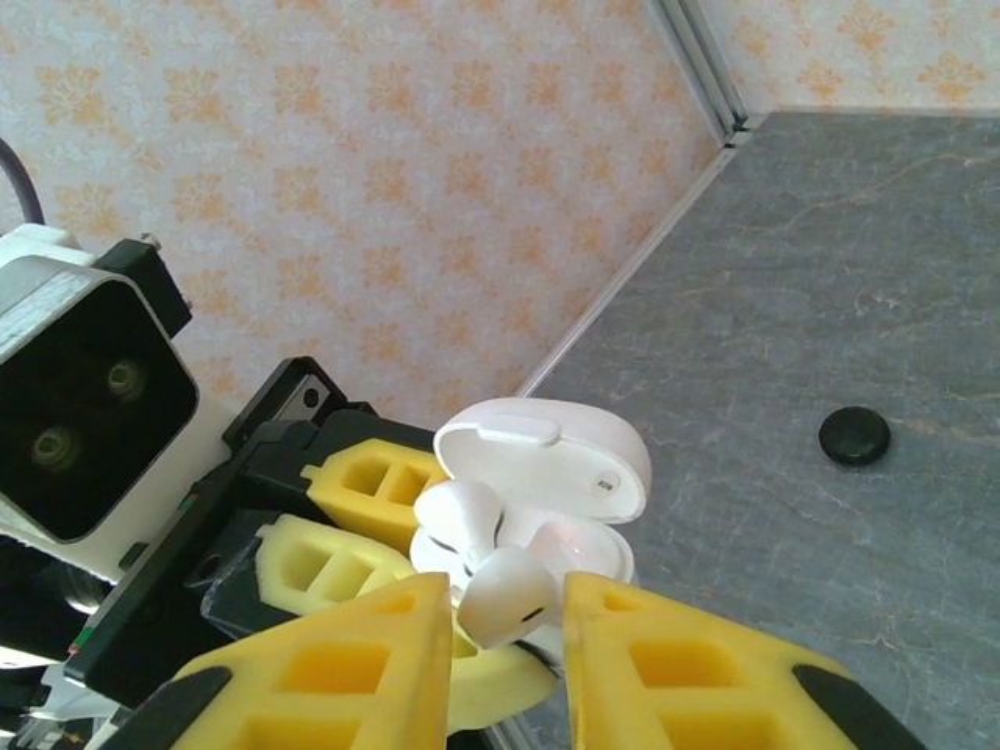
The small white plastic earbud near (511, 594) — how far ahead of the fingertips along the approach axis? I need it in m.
0.005 m
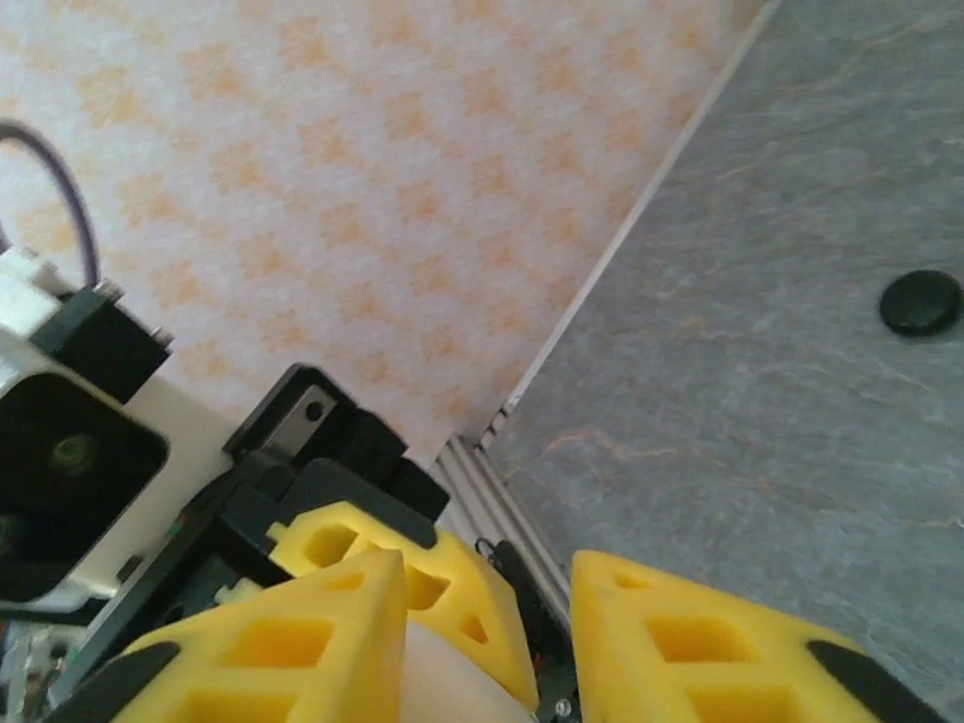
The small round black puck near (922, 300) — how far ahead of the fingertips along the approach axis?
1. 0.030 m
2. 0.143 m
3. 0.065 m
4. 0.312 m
4.
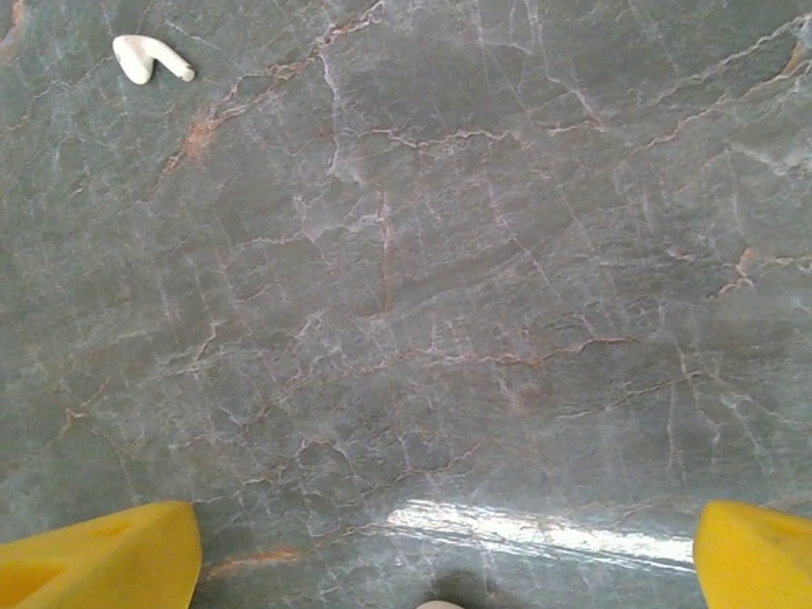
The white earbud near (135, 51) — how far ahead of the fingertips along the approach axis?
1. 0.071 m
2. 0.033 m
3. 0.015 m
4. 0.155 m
4.
